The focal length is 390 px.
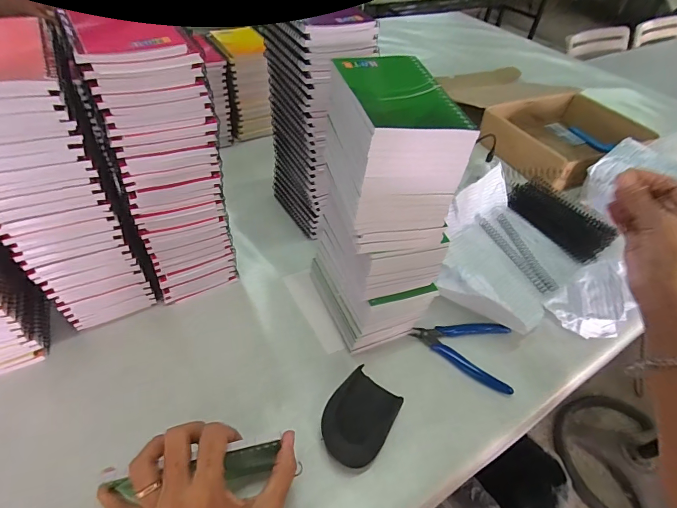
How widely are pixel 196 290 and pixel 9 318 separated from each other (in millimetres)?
181

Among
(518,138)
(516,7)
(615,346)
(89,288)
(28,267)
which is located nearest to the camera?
(28,267)

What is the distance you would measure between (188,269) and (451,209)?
1.253 ft

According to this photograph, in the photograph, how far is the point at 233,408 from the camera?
0.403 m

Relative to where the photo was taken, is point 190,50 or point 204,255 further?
point 204,255

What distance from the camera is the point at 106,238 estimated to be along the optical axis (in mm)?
384

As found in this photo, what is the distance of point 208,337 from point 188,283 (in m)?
0.073

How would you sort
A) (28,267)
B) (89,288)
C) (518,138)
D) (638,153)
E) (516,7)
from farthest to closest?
(516,7) → (518,138) → (638,153) → (89,288) → (28,267)

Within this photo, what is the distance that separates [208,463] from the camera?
11.17 inches

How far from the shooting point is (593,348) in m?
0.490

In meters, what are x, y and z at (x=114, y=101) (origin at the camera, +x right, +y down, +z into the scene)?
(-0.184, -0.125, 0.319)

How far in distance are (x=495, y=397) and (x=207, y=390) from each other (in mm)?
313

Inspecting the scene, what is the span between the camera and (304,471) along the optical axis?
1.200 feet

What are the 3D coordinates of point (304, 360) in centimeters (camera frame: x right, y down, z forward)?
(-4.0, 12.3, 44.8)

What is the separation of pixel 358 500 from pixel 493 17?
2.742 meters

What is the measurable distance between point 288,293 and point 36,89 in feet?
1.067

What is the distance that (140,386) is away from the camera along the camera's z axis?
0.413 metres

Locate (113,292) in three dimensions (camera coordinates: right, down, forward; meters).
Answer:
(-0.253, 0.044, 0.438)

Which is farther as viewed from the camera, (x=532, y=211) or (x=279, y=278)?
(x=532, y=211)

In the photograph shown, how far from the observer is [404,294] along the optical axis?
0.410 m

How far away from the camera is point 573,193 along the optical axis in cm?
69.1

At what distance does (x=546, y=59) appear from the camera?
3.467 feet

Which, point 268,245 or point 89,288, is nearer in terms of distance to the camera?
point 89,288
